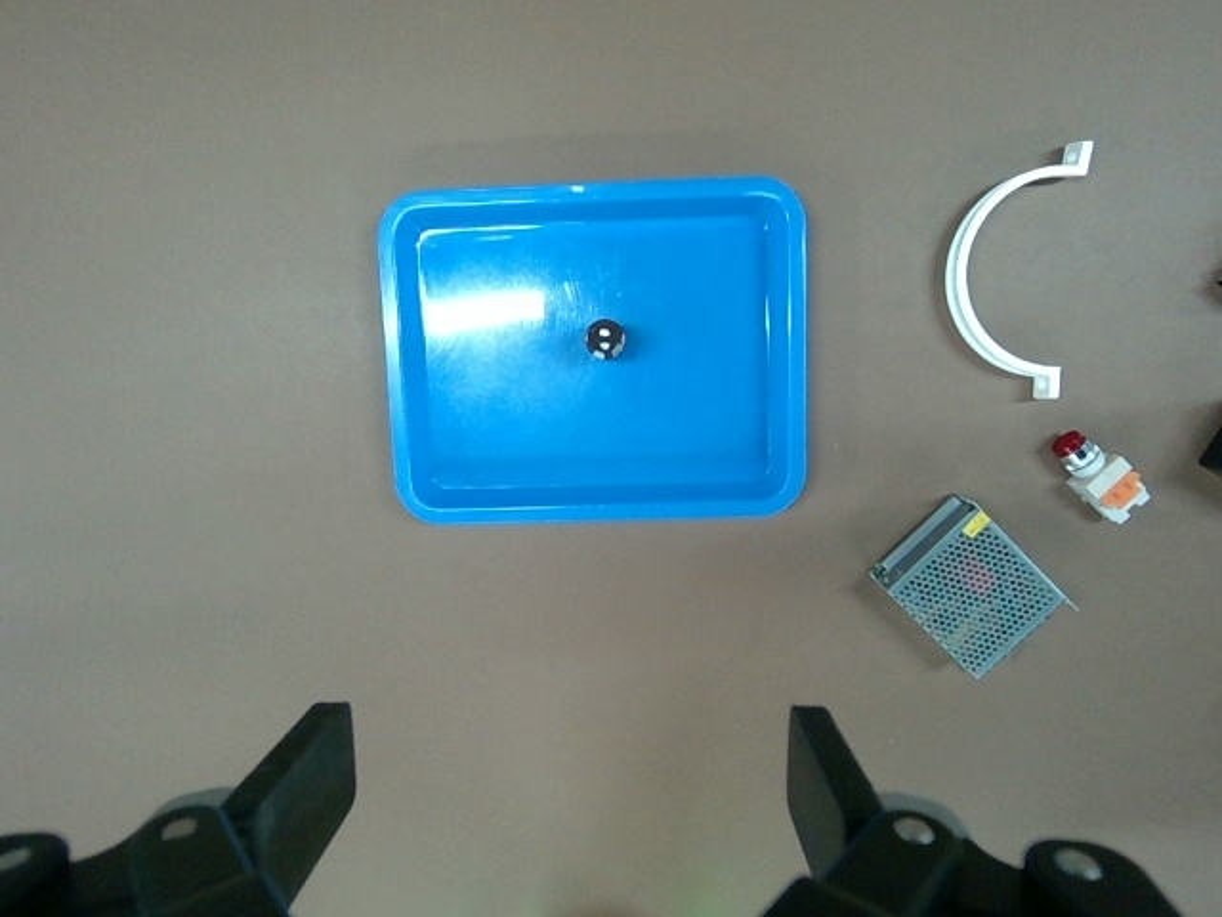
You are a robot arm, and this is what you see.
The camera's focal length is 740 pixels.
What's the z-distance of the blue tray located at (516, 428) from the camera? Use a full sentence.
From the lens, the blue tray located at (516, 428) is about 625 millimeters away.
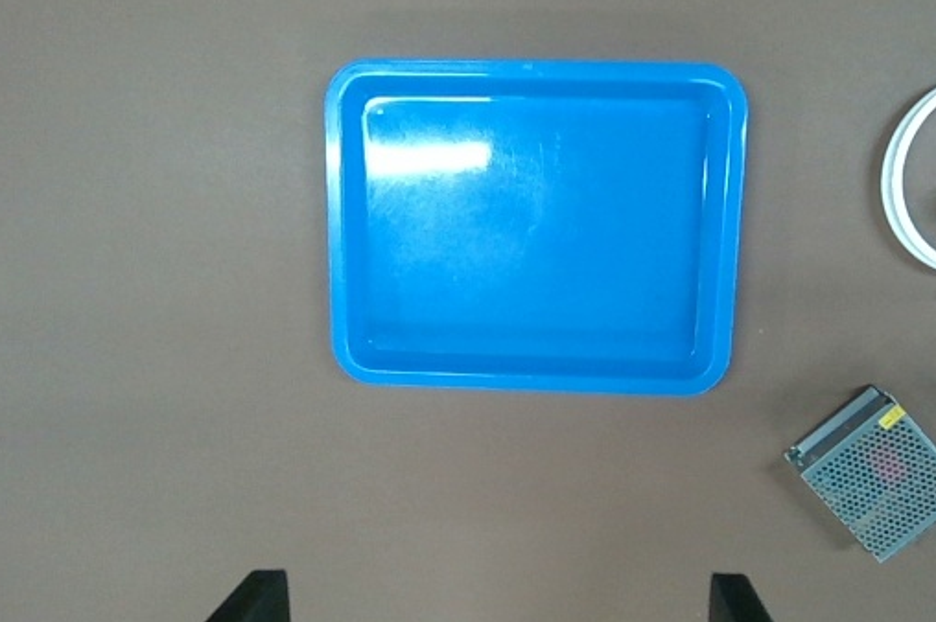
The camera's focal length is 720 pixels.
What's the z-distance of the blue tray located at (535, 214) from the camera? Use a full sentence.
From the lens, the blue tray located at (535, 214) is about 604 millimeters away.
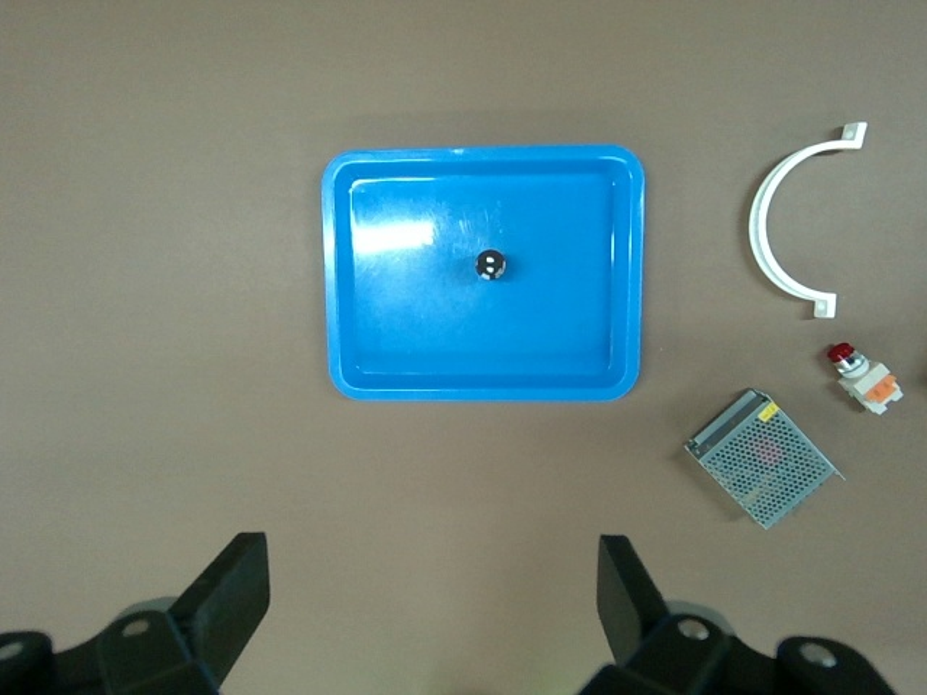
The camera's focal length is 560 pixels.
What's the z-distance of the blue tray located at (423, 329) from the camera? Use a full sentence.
From the lens, the blue tray located at (423, 329) is about 630 millimeters away.
